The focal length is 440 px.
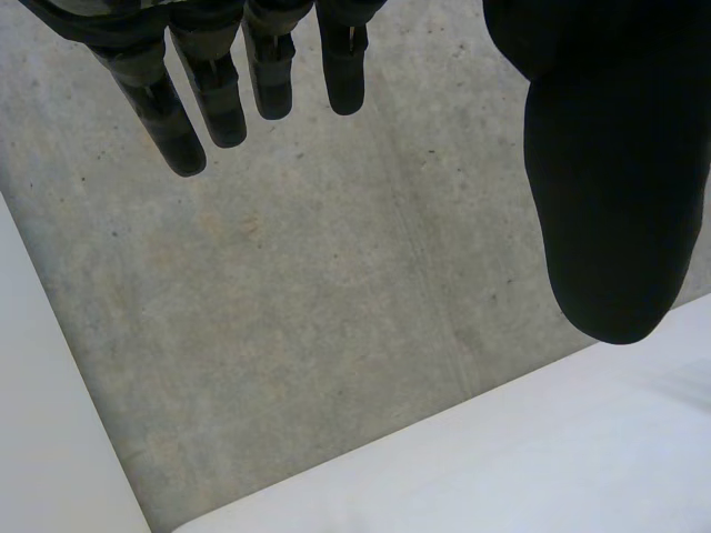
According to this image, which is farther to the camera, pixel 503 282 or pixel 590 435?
pixel 503 282

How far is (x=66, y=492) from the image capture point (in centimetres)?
53.8

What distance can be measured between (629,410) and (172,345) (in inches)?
26.05

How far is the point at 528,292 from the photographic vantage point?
0.771 m

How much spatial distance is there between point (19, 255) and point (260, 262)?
34.3cm

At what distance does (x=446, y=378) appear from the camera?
754 mm

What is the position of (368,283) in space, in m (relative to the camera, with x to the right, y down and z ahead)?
(0.019, 0.022, 0.725)

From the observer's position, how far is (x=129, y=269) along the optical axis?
66.7cm

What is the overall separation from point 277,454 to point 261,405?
3.42 inches

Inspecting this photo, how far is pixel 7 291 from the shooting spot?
22.83 inches

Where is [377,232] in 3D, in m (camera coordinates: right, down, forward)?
(0.034, -0.062, 0.724)

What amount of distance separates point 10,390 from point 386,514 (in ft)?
1.578

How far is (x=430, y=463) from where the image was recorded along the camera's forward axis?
61.4cm

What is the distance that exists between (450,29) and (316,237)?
0.415 metres

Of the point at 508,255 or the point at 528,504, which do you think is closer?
the point at 528,504

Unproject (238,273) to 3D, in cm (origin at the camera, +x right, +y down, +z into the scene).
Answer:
(-18.7, 0.6, 69.2)

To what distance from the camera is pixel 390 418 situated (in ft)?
2.434

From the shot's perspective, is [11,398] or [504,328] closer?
[11,398]

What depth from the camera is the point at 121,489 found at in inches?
25.47

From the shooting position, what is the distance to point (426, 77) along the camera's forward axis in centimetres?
72.3

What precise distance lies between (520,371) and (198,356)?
1.808 ft
